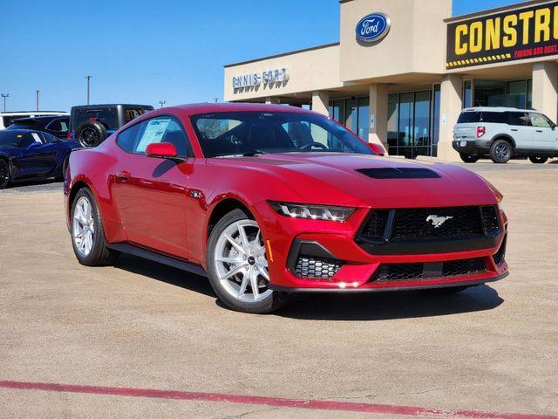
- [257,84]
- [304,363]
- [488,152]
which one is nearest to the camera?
[304,363]

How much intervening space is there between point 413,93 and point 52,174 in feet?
83.2

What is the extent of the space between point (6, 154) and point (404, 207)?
55.8ft

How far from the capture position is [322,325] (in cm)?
556

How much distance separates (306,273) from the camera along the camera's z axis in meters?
5.50

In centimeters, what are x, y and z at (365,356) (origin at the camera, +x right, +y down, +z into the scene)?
(47, 79, 472)

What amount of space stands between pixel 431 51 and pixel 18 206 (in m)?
25.4

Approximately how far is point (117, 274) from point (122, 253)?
1.29 metres

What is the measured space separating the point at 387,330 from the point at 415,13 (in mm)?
33290

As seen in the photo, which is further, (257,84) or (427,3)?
(257,84)

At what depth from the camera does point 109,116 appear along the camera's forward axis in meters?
22.7

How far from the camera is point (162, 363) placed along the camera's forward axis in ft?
15.0

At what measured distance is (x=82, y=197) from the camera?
8156 millimetres

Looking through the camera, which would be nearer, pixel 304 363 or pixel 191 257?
pixel 304 363

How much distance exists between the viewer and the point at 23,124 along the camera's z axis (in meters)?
27.7

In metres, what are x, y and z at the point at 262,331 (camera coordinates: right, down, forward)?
(-0.10, 0.74, 5.36)

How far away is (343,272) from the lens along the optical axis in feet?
17.8

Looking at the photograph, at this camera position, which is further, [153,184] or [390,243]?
[153,184]

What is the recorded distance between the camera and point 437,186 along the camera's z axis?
5723 mm

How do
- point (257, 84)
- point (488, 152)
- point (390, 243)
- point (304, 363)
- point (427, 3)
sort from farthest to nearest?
1. point (257, 84)
2. point (427, 3)
3. point (488, 152)
4. point (390, 243)
5. point (304, 363)

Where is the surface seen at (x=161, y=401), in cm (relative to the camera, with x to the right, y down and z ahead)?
(-52, 85, 390)

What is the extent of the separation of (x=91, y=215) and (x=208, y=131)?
170 centimetres

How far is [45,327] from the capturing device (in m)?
5.47
